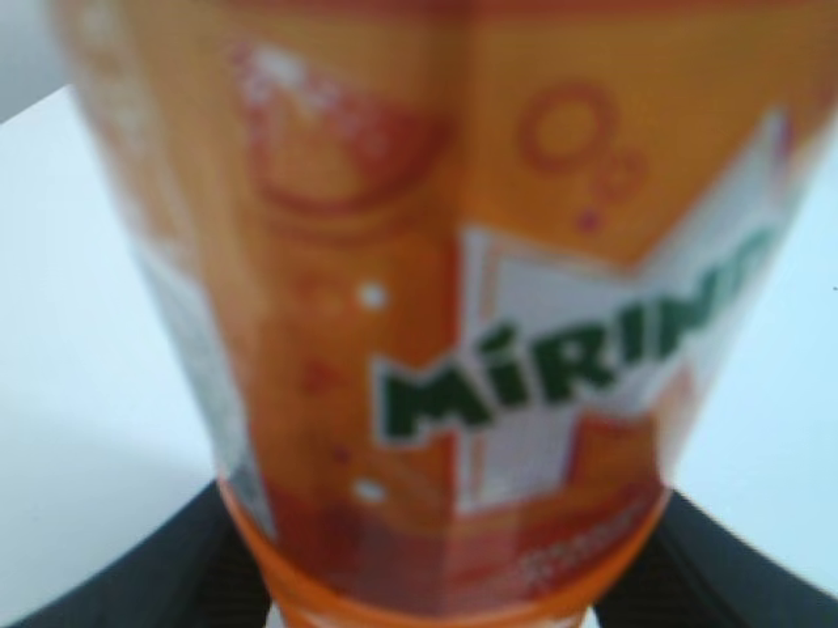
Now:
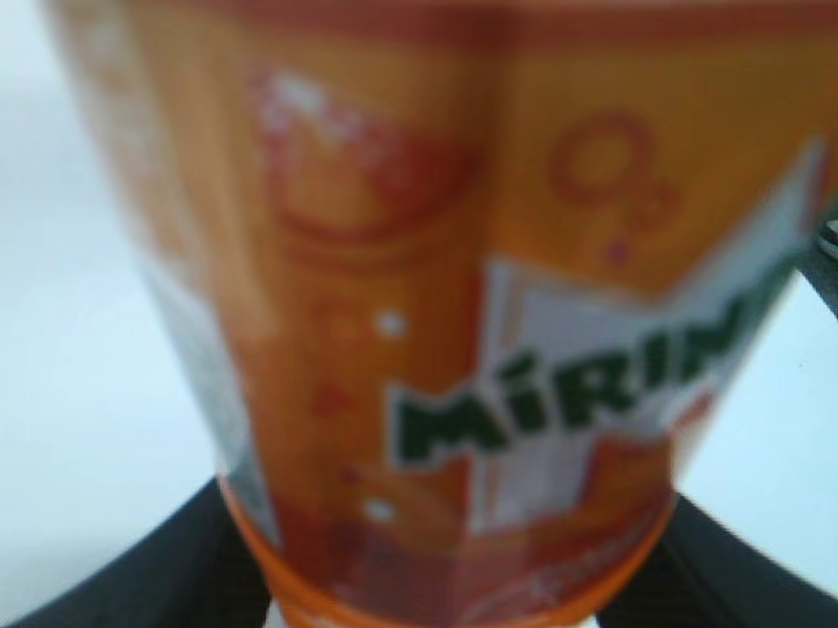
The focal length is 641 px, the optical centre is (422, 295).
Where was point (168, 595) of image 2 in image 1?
on the gripper
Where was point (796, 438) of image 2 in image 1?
out of view
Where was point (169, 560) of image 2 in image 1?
on the gripper
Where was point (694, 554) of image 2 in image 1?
on the gripper
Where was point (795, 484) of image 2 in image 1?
out of view
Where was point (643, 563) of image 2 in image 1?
on the gripper
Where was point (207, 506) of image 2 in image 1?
on the gripper
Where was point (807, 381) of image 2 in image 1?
out of view
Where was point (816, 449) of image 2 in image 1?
out of view
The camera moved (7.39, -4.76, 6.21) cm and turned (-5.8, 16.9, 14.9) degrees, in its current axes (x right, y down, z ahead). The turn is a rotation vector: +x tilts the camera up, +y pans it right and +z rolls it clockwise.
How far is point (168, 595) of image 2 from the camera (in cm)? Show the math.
Same point in image 1: it moves with the camera, so can't triangulate
Estimated depth ≈ 7.0 cm
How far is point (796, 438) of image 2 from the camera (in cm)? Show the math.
Same point in image 1: out of view, so can't triangulate
Estimated depth ≈ 20.2 cm
